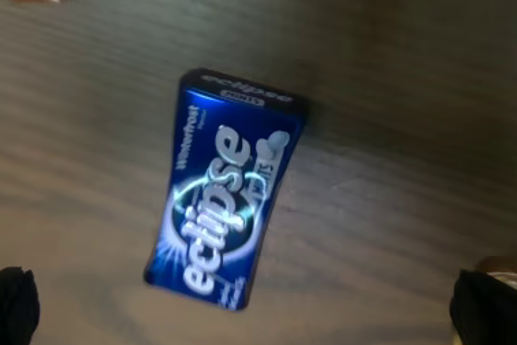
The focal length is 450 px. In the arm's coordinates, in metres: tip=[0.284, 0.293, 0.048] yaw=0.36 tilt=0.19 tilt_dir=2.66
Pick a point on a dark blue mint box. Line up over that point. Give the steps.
Dark blue mint box: at (241, 118)
Spot straight below the gripper: (272, 172)
Gap right in the image ≈ -0.010 m
Gap up in the image ≈ 0.018 m
Image right, in the arm's axes = (cos(yaw), sin(yaw)) = (cos(0.36), sin(0.36)) = (0.936, 0.352)
Image up, in the arm's axes = (-sin(yaw), cos(yaw)) = (-0.352, 0.936)
Move = gap right · image right + gap up · image up = -0.010 · (0.936, 0.352) + 0.018 · (-0.352, 0.936) = (-0.016, 0.013) m
Target = tip + move = (0.284, 0.293) + (-0.016, 0.013) = (0.268, 0.306) m
Distance to move = √((-0.016)² + 0.013²) = 0.021 m
Lined up before moving (within 0.02 m)? 0.021 ≥ 0.02, so no
